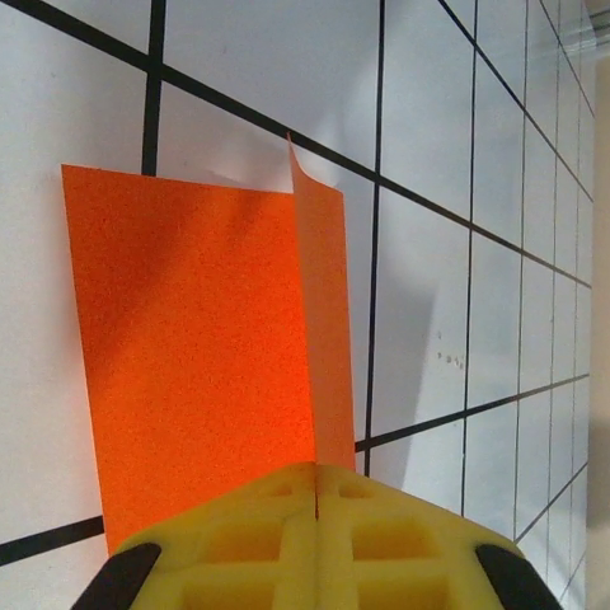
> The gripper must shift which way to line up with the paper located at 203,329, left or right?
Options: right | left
left
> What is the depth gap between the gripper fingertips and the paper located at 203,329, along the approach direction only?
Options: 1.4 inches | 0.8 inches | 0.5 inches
1.4 inches
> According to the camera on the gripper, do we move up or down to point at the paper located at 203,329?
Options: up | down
up
